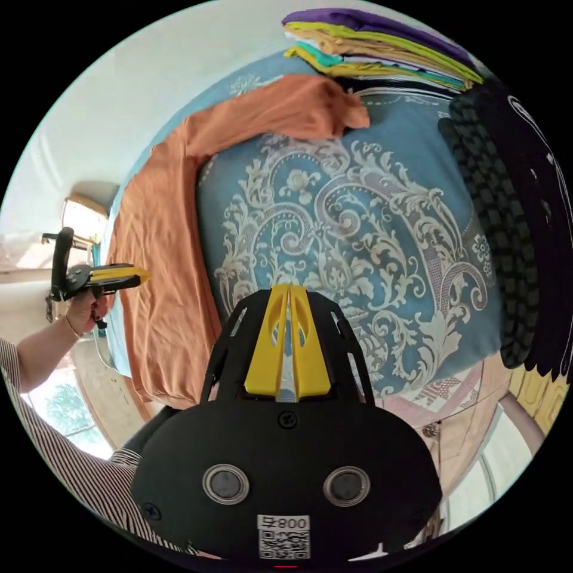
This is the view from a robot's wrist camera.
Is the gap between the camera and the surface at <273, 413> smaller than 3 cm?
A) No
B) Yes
A

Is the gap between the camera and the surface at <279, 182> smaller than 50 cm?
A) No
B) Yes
B

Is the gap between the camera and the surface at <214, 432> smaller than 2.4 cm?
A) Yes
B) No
B

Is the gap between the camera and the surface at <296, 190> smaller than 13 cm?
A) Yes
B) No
B

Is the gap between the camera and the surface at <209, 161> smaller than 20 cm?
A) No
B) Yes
A

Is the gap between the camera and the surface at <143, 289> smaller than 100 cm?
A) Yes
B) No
A

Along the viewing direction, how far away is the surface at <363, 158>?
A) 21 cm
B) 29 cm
A

